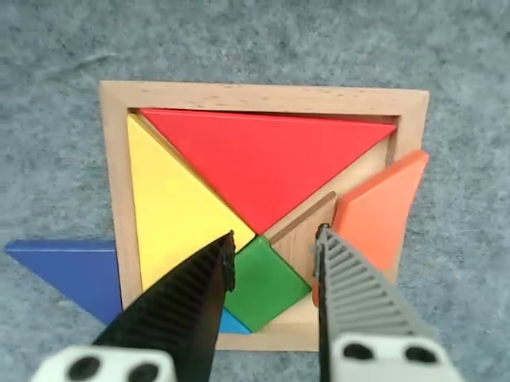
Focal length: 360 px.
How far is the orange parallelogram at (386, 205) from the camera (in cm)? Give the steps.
Actual span ≈ 2.6 cm
Endpoints: (346, 194), (409, 212)
Span in pixels = √((409 - 346)² + (212 - 194)²) = 66 px
Distance = focal length · actual span / span in pixels = 360 · 2.6 / 66 = 14.2 cm
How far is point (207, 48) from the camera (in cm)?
13.4
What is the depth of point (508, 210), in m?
0.155
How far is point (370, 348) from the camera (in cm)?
7.5
